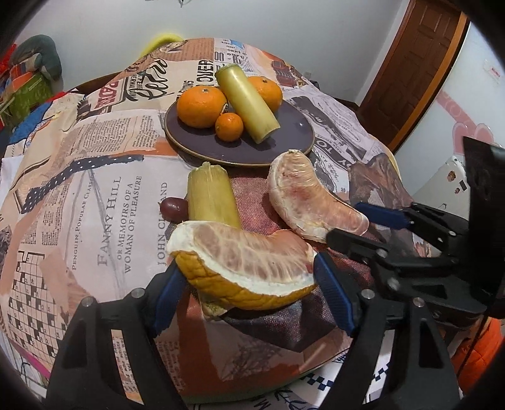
Question: Suppose the small mandarin located at (229, 126) and the peeled pomelo wedge swapped spots. In the image, which side of the small mandarin located at (229, 126) would the peeled pomelo wedge then be on: right or left?
Answer: Left

Question: Scanning the image like a line of English text, which would you come to first, the small mandarin located at (229, 126) or the peeled pomelo wedge?
Answer: The small mandarin

Question: If the screen darkens row by row starting at the bottom, which of the peeled pomelo wedge or the small mandarin located at (229, 126) goes dark first?
Answer: The peeled pomelo wedge

